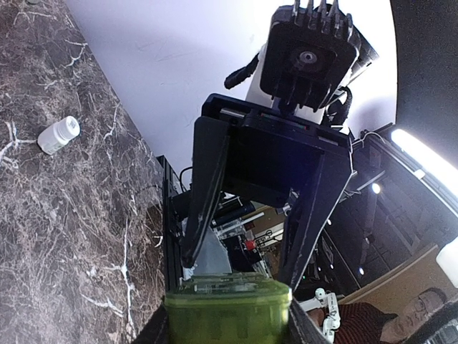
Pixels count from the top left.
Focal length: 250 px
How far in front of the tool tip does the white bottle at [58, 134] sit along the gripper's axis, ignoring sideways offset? 16.6 cm
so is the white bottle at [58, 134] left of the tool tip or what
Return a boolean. True
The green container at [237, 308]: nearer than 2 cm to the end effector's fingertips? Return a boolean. False
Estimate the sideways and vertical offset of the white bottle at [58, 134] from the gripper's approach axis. 18.9 cm left / 3.2 cm up
